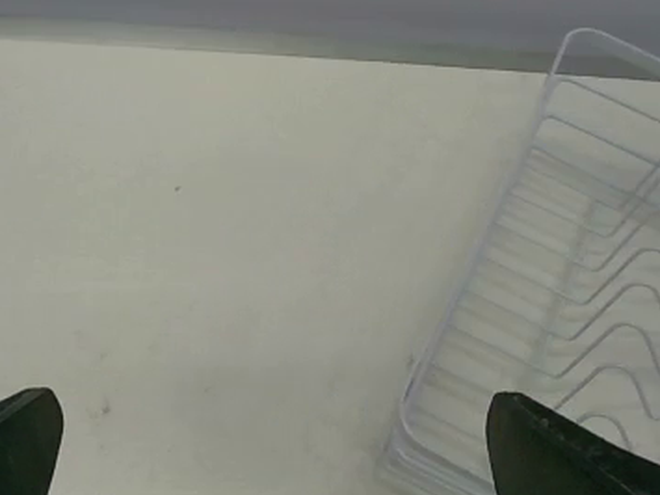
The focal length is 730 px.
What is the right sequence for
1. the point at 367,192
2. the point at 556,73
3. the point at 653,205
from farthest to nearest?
the point at 556,73, the point at 653,205, the point at 367,192

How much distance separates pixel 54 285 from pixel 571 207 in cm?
36.8

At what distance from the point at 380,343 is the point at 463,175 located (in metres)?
0.154

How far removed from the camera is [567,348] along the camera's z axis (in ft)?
1.595

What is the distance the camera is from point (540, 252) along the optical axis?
0.522 metres

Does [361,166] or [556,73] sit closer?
[361,166]

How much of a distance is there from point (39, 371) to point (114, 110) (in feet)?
0.652

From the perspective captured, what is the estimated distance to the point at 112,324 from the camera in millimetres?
437

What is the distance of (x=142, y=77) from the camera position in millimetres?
538

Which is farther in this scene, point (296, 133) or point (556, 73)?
point (556, 73)

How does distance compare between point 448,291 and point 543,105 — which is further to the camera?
point 543,105

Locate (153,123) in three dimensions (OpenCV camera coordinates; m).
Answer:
(-0.125, -0.086, 0.518)

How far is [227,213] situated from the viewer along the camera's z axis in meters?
0.492

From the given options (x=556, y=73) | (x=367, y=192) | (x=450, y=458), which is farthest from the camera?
(x=556, y=73)

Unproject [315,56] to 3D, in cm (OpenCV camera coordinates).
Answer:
(-1.2, -14.8, 58.6)

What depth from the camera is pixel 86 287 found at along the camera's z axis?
1.463 feet

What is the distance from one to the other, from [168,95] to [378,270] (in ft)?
0.654

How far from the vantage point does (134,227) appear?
47.3 centimetres

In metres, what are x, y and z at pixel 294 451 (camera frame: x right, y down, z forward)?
(-0.021, 0.119, 0.417)

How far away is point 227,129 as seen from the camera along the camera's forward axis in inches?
20.74

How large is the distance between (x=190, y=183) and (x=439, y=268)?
0.179 meters

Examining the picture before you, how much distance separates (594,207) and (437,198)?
0.399 ft

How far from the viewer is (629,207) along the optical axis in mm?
559
